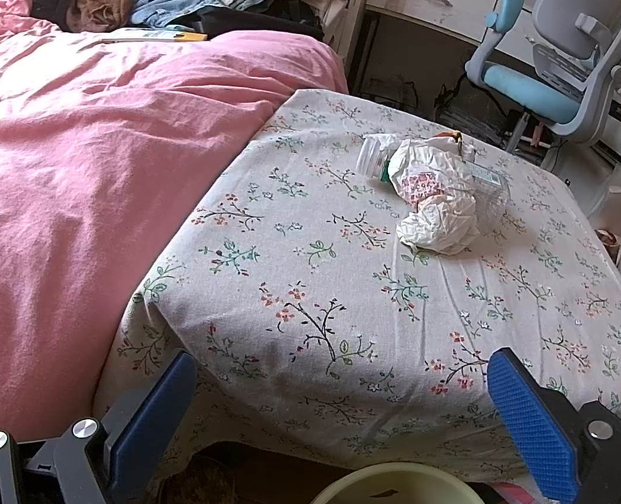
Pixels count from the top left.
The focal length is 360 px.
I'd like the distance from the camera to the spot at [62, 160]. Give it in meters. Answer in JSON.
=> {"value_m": 0.270}
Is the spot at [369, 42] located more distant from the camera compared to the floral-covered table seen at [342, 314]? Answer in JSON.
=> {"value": true}
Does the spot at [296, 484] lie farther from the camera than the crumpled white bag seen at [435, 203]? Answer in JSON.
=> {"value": true}
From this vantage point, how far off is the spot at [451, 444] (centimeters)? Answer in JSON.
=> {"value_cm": 27.1}
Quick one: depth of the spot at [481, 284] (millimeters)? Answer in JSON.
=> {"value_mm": 297}
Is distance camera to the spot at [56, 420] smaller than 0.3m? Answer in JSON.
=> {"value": true}
